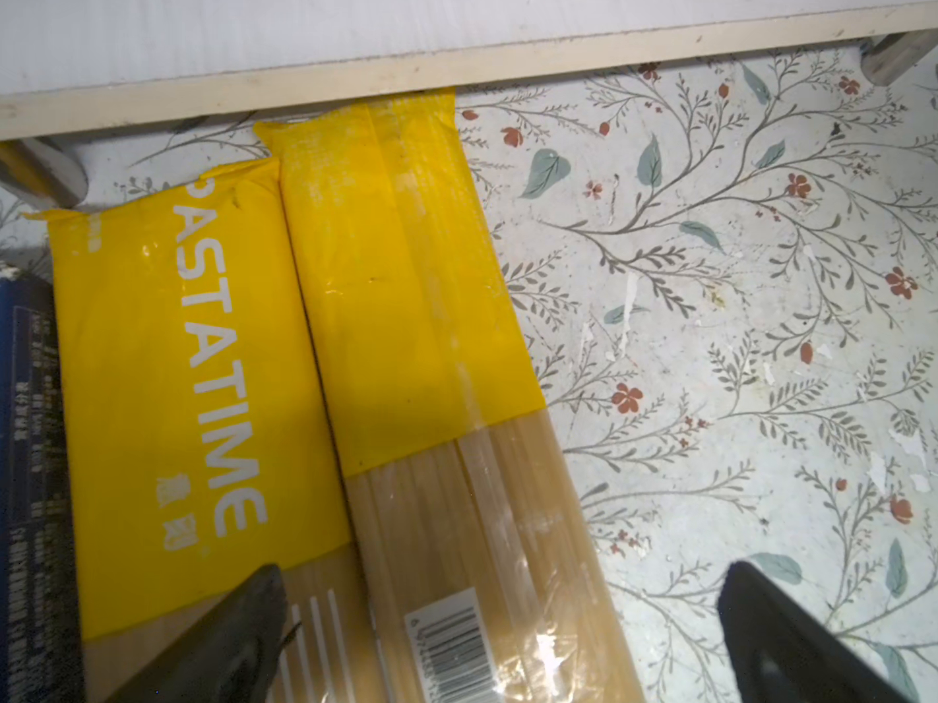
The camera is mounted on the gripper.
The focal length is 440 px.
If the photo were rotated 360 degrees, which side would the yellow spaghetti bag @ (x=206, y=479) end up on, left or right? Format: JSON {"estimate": "left"}
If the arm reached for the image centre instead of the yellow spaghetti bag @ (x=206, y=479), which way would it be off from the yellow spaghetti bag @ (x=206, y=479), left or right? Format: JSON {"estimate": "right"}
